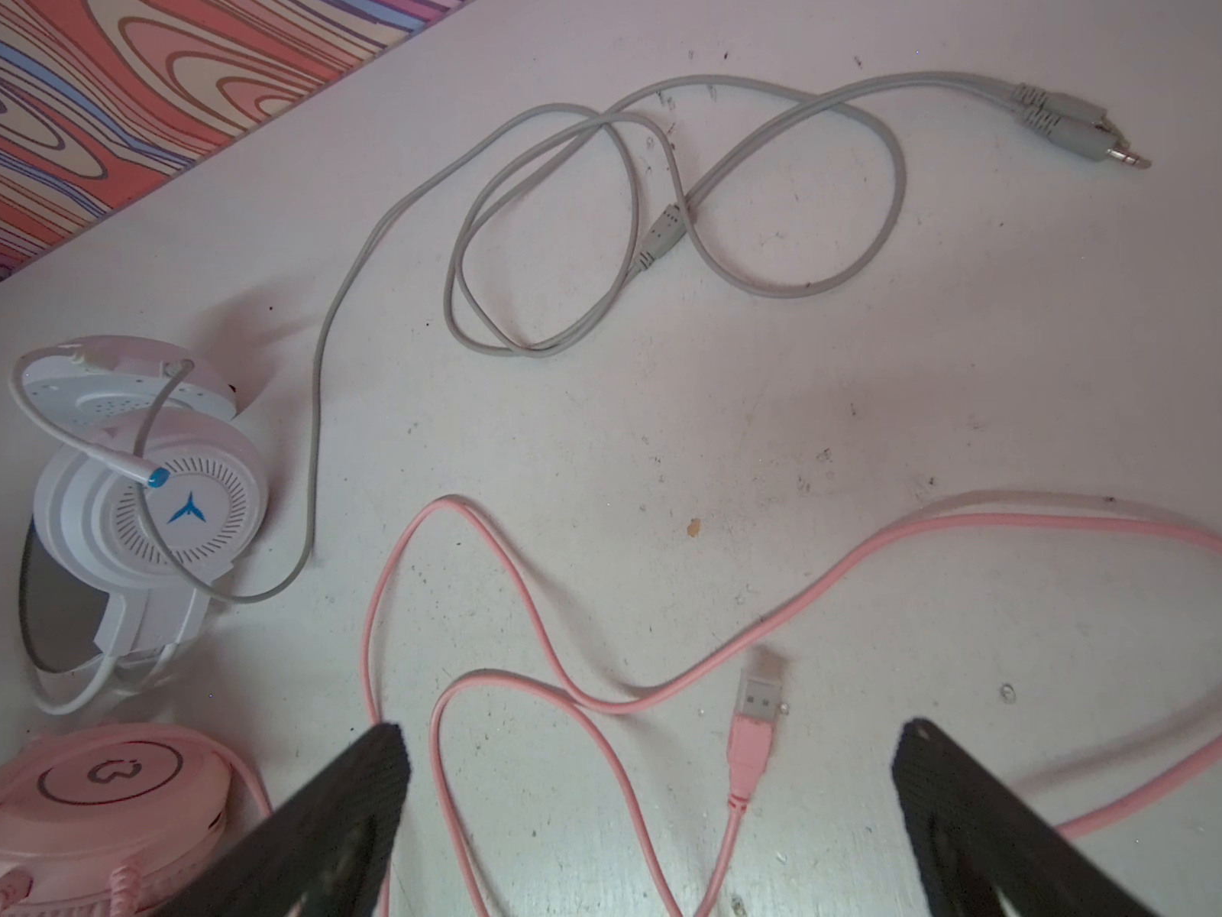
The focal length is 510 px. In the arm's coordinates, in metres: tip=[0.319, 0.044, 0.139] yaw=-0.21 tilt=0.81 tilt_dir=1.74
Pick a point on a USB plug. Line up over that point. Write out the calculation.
USB plug: at (757, 715)
Going straight down, the gripper lands at: (757, 672)
Offset right in the image: about -0.001 m
Offset up in the image: about -0.015 m
Image right, in the arm's axes = (cos(yaw), sin(yaw)) = (cos(-0.21), sin(-0.21)) = (0.978, -0.208)
Image up, in the arm's axes = (-sin(yaw), cos(yaw)) = (0.208, 0.978)
Move = offset right * image right + offset up * image up = -0.001 * (0.978, -0.208) + (-0.015) * (0.208, 0.978) = (-0.004, -0.014) m
Target = tip + move = (0.319, 0.044) + (-0.004, -0.014) = (0.315, 0.030) m
Distance to move = sqrt((-0.004)^2 + (-0.014)^2) = 0.015 m
Lined up before moving (within 0.02 m)? 0.015 < 0.02, so yes
